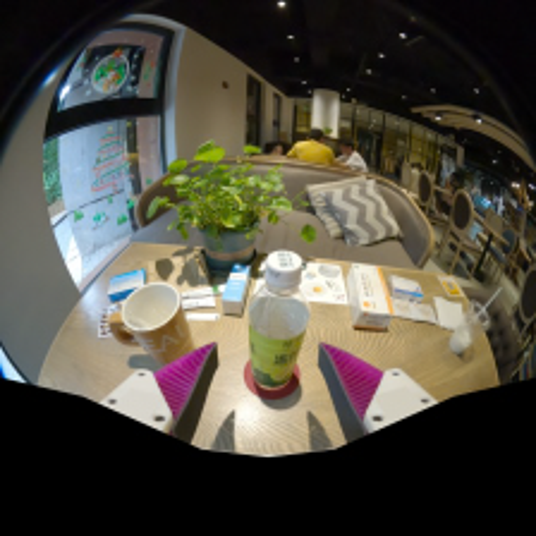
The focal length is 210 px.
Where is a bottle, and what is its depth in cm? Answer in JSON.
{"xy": [281, 314], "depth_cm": 17.1}
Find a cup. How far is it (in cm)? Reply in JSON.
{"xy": [154, 319], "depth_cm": 29.0}
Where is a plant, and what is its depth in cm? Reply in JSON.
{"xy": [221, 197], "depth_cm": 38.8}
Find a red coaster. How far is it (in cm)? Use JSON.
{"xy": [283, 391], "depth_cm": 27.7}
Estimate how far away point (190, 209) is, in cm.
42.1
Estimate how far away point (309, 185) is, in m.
1.309
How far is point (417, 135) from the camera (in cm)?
395.5
